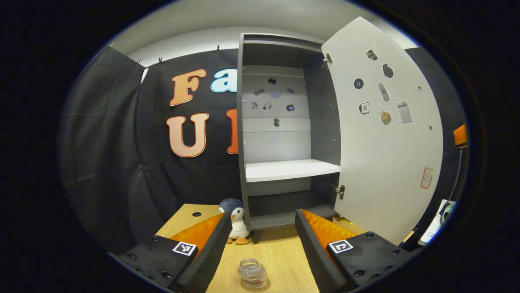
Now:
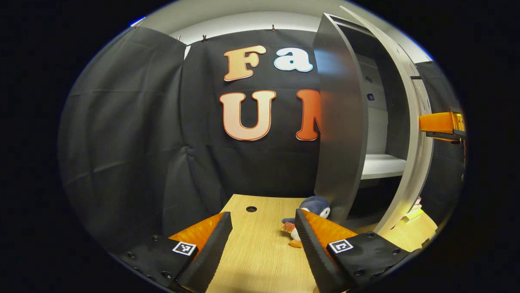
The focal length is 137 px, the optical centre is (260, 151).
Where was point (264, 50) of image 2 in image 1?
[204, 73]
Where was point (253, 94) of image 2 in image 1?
[192, 117]
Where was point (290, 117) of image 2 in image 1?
[220, 135]
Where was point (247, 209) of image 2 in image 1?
[193, 214]
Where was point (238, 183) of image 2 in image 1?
[186, 194]
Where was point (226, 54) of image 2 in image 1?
[174, 79]
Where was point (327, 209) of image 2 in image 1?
[239, 208]
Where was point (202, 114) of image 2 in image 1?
[154, 135]
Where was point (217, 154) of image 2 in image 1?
[167, 169]
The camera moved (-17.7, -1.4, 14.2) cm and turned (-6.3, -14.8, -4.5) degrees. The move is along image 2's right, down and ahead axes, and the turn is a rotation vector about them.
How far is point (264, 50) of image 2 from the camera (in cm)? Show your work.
In image 1: (204, 73)
Lens distortion: too large to triangulate
Estimated depth ≈ 67.7 cm
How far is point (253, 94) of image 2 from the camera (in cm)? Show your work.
In image 1: (192, 117)
Lens distortion: too large to triangulate
Estimated depth ≈ 71.7 cm
